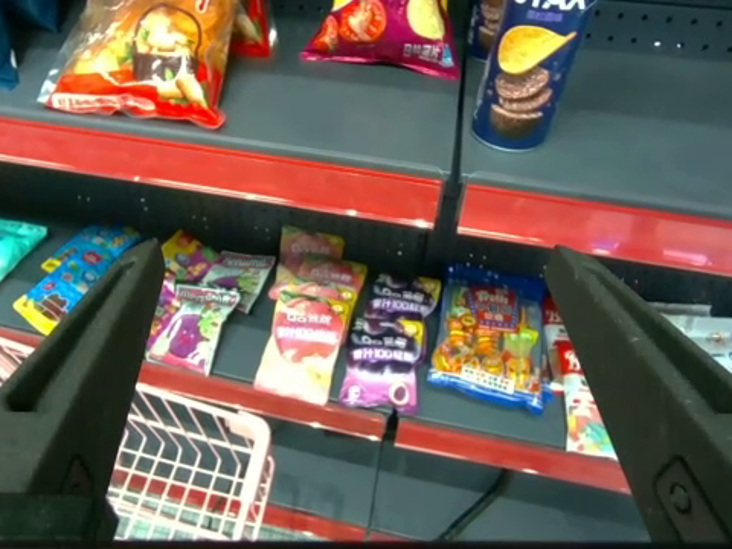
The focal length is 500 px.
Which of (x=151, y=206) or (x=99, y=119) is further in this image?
(x=151, y=206)

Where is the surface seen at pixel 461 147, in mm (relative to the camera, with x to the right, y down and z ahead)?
(83, -111, 448)

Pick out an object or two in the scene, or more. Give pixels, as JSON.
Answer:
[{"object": "cart", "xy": [185, 456]}]

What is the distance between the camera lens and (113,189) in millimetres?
895

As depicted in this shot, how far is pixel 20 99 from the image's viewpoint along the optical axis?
46.4 centimetres

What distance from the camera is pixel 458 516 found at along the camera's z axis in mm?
1032

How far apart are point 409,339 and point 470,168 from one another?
1.316 ft

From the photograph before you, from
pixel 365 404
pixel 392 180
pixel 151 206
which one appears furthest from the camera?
pixel 151 206

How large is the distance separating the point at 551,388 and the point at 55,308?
0.761m

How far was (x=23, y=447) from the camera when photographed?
0.070 meters

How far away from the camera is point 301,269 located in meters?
0.853

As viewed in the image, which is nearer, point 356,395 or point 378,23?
point 378,23

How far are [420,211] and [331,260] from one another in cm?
47.0

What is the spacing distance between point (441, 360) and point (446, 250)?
0.676 ft

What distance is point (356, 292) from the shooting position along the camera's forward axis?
0.821m

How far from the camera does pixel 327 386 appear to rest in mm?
718

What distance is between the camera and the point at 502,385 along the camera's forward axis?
721 mm

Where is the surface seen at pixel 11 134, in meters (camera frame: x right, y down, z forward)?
(-0.333, -0.132, 0.447)
